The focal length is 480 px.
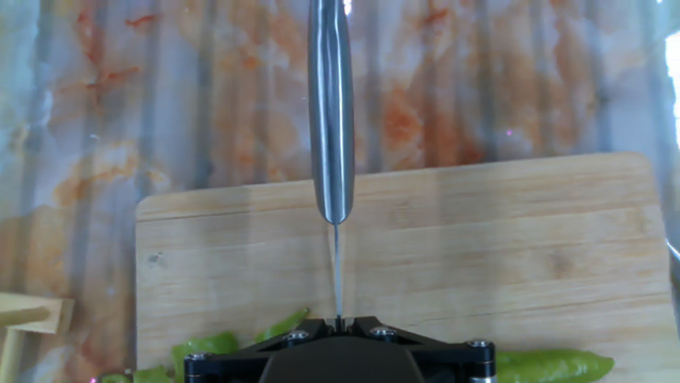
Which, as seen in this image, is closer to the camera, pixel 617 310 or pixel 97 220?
pixel 617 310

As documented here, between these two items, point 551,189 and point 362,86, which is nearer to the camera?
point 551,189

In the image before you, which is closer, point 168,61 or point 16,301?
point 16,301

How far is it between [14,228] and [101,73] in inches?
4.85

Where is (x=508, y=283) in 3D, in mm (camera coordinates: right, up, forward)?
(102, -53, 301)

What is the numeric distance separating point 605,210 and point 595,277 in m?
0.04

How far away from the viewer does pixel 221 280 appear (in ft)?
1.00

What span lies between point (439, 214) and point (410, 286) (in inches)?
1.96

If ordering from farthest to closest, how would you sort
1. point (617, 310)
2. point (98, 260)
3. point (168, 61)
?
1. point (168, 61)
2. point (98, 260)
3. point (617, 310)

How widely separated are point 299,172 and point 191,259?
0.09 metres

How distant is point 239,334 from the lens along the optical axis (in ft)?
0.98

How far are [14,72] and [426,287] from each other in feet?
1.09

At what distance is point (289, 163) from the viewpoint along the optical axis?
33.7cm

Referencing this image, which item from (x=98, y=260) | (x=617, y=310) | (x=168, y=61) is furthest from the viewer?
(x=168, y=61)

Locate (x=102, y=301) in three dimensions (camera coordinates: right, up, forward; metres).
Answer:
(-0.161, -0.069, 0.321)

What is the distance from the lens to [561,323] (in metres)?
0.30

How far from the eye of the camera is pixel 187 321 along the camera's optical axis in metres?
0.30

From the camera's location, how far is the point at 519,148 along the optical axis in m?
0.34

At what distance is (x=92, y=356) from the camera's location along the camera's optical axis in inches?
12.40

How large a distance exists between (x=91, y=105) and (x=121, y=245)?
10.4 cm

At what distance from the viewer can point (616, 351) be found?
0.29m

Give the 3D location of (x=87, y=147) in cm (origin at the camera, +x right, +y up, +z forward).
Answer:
(-18.2, 3.6, 34.0)

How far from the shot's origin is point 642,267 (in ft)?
0.99
